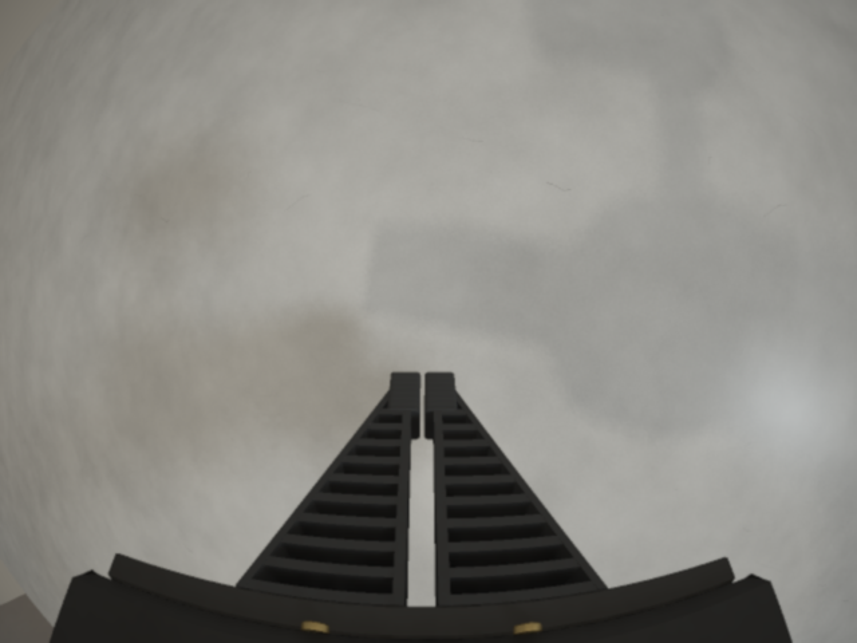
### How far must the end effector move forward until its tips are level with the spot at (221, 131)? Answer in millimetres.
135mm.

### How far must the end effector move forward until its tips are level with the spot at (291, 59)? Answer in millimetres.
144mm.

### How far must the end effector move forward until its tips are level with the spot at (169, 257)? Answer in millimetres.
105mm.

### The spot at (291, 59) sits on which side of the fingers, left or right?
Left.

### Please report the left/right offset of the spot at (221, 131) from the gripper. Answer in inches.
4.5in to the left.

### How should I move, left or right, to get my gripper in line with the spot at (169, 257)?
Left.

